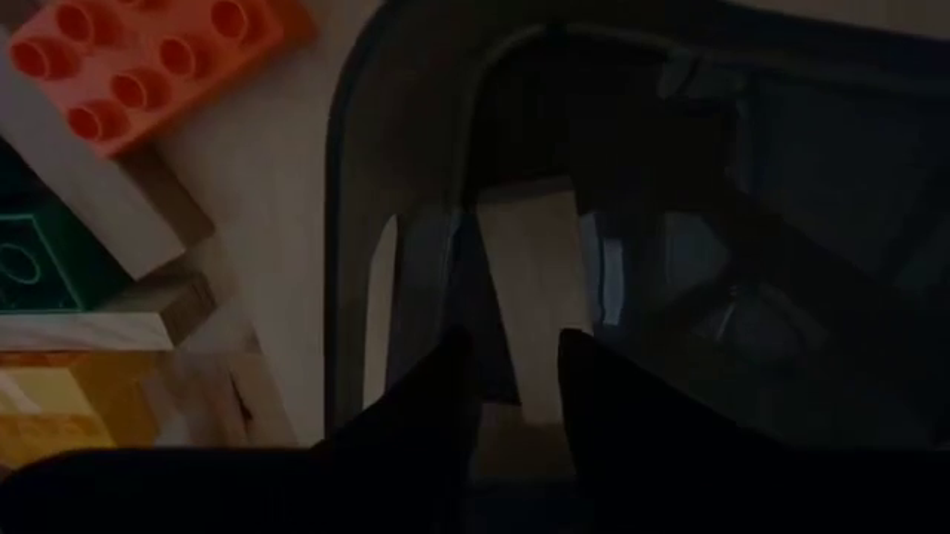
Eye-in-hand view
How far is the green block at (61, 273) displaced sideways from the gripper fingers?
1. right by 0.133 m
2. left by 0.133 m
2.
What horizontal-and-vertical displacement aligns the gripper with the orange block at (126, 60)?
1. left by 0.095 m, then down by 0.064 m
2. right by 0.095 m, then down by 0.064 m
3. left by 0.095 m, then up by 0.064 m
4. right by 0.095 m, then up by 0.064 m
3.
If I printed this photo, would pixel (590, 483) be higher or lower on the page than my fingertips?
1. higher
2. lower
2.
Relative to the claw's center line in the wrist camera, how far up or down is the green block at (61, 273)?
Up by 0.007 m
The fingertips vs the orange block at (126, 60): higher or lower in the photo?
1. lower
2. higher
1.
